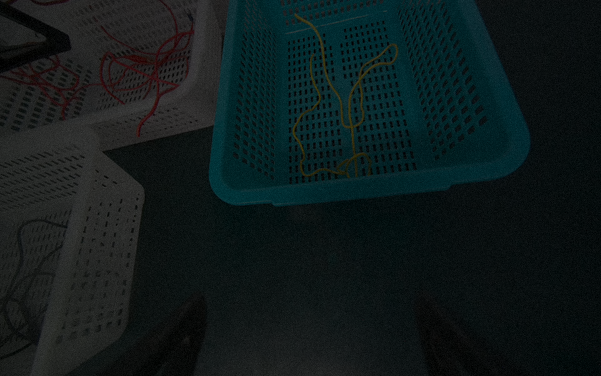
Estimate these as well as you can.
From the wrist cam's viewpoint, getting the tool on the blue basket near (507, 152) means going up.
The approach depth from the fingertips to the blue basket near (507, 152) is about 8.4 centimeters.
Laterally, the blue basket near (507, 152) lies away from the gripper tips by 14.6 centimeters right.
